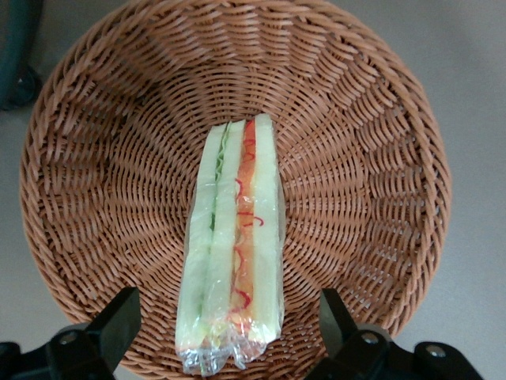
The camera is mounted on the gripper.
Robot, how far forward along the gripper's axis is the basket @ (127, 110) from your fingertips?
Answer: 9.5 centimeters
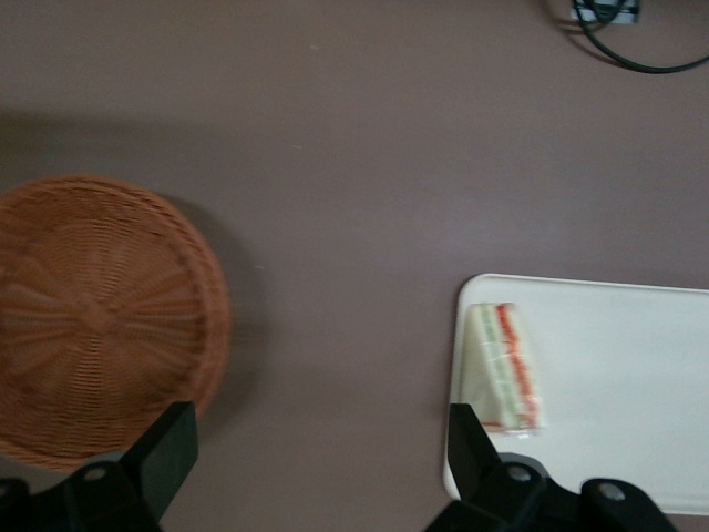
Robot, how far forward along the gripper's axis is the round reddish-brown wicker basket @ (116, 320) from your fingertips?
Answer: 29.3 centimeters
